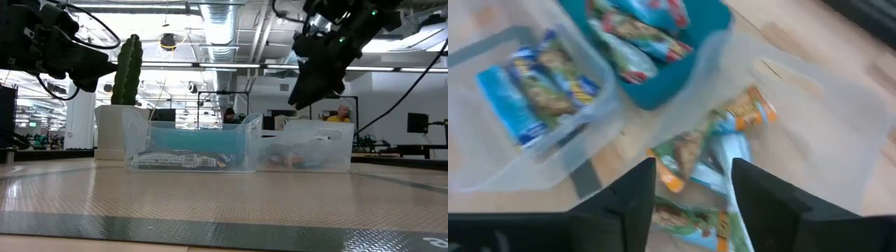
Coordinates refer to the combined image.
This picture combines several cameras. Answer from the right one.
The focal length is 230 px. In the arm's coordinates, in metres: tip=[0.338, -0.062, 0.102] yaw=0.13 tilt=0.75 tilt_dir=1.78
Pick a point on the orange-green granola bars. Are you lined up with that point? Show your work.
Orange-green granola bars: at (742, 111)
Spot straight below the gripper: (693, 193)
Gap right in the picture ≈ 0.047 m
Gap up in the picture ≈ 0.068 m
Picture right, in the arm's axes = (cos(yaw), sin(yaw)) = (cos(0.13), sin(0.13)) = (0.992, 0.130)
Picture up, in the arm's axes = (-sin(yaw), cos(yaw)) = (-0.130, 0.992)
Move = gap right × picture right + gap up × picture up = 0.047 × (0.992, 0.130) + 0.068 × (-0.130, 0.992) = (0.038, 0.074) m
New position = tip + move = (0.338, -0.062) + (0.038, 0.074) = (0.376, 0.012) m
Distance to move = √(0.038² + 0.074²) = 0.083 m
Lined up (within 0.02 m)? 0.083 ≥ 0.02, so no
